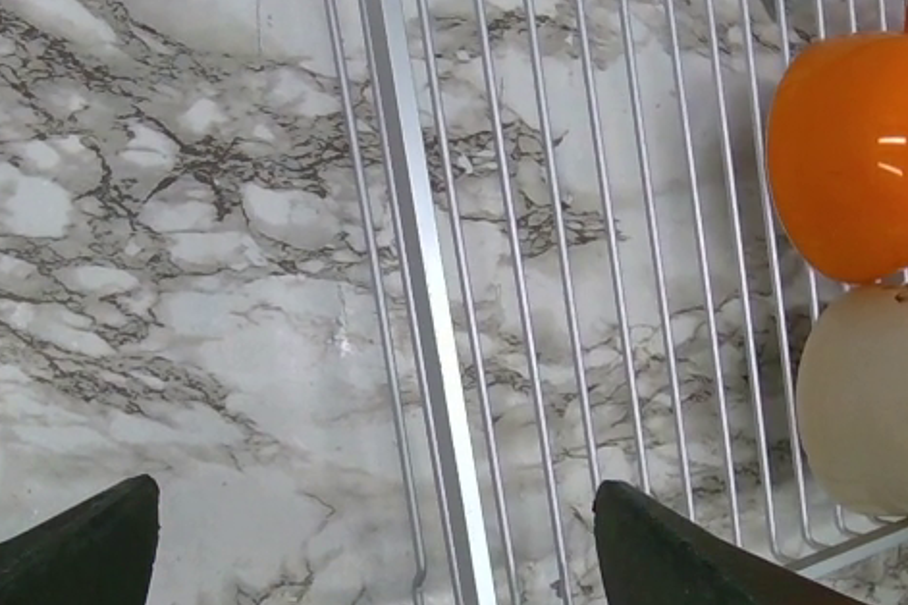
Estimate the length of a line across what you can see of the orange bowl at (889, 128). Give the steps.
Physical size: about 10.3 cm
Edge pixels: (891, 33), (891, 272)
Apparent size = 272 - 33 = 239 px
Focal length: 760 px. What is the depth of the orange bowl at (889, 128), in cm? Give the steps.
Distance from the camera = focal length * physical size / apparent size = 760 * 10.3 / 239 = 32.8 cm
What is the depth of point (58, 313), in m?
0.262
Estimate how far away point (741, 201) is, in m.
0.400
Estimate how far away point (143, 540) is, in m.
0.141
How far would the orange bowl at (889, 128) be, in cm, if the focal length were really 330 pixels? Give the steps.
Distance from the camera = focal length * physical size / apparent size = 330 * 10.3 / 239 = 14.2 cm
